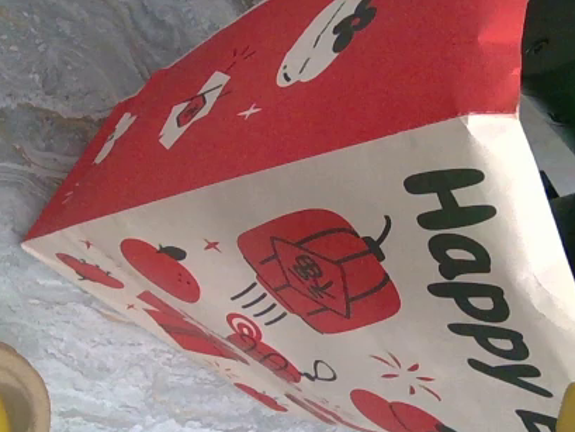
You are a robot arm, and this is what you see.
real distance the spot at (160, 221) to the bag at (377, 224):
9 cm
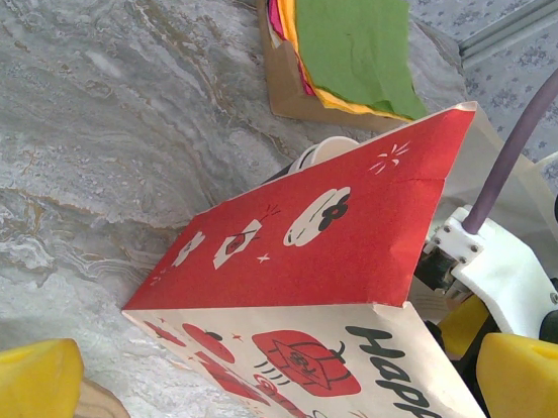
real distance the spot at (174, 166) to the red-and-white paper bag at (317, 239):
24 cm
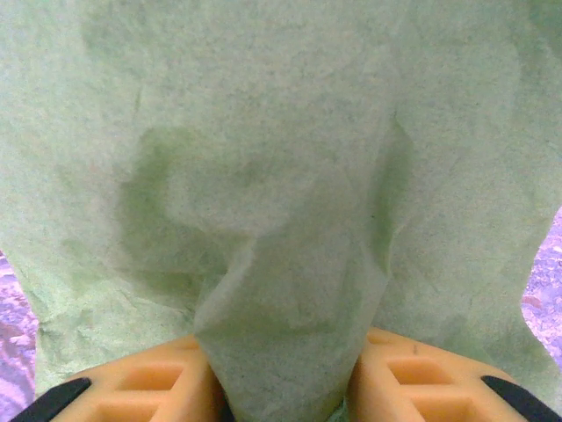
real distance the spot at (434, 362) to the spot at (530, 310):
25 cm
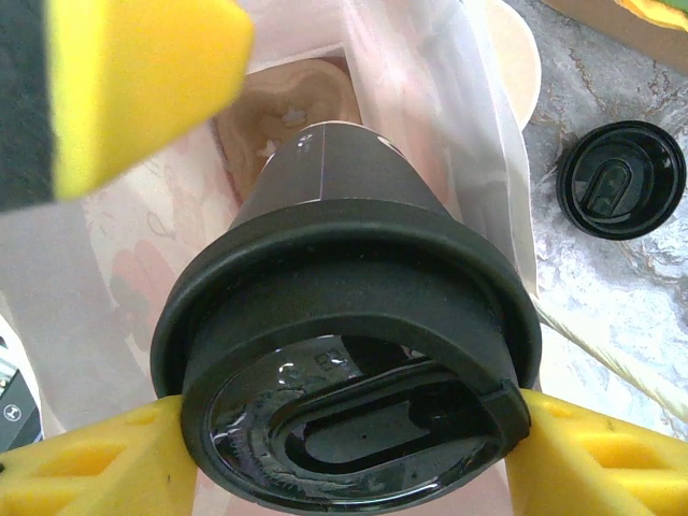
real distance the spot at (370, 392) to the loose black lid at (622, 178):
35 cm
